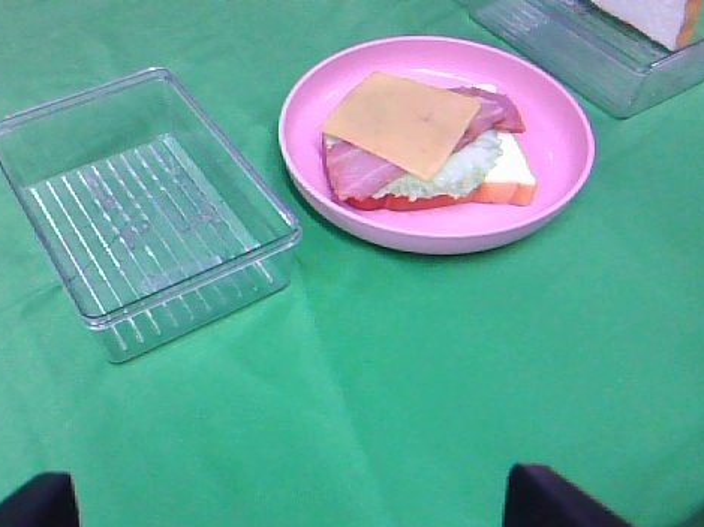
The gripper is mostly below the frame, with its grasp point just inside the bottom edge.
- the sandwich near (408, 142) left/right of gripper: Right
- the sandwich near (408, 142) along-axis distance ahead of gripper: 40.0 cm
